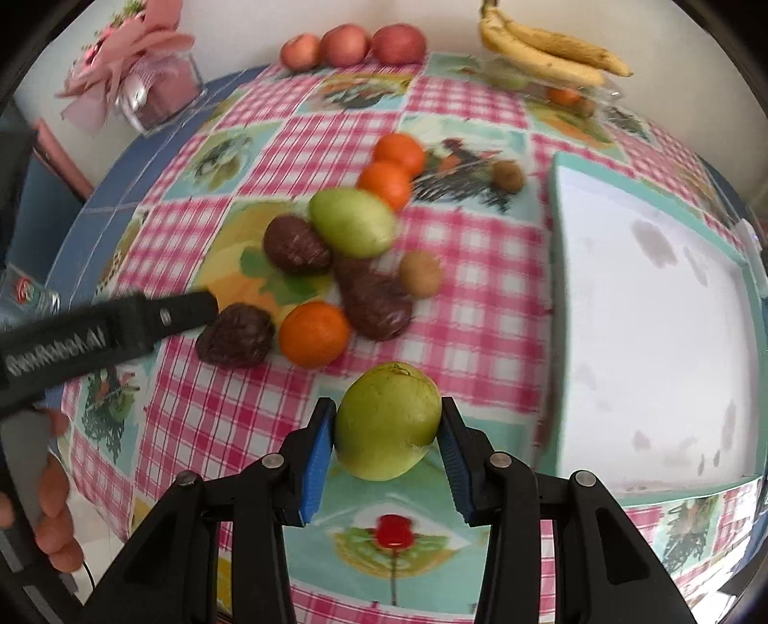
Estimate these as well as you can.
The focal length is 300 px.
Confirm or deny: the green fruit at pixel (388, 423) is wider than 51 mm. no
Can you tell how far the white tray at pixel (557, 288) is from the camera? ~149 mm
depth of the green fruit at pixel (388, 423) ~96 mm
